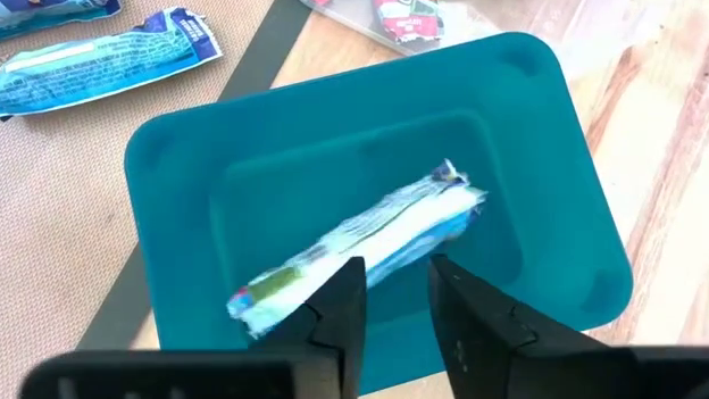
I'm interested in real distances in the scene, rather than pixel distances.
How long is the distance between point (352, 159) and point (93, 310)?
16.8cm

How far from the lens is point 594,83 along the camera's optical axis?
0.231 metres

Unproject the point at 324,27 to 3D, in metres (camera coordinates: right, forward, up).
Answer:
(-0.019, 0.235, 0.110)

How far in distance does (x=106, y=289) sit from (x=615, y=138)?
1.036 ft

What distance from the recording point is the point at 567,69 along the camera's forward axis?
23.2 cm

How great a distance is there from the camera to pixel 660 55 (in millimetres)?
235

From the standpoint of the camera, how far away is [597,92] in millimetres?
230

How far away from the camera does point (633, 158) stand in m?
0.222

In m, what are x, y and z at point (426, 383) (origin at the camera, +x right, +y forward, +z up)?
(0.039, 0.197, -0.100)

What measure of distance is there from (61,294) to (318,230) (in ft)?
0.489

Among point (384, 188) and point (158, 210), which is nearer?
point (158, 210)

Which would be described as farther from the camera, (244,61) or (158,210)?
(244,61)

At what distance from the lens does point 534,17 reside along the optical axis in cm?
23.8

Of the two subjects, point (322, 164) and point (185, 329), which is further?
point (322, 164)

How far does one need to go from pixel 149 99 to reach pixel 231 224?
9.6cm

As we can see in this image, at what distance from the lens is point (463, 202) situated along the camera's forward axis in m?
0.181

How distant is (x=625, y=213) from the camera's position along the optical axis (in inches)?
8.49

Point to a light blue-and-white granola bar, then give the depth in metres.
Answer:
(357, 244), 0.178 metres
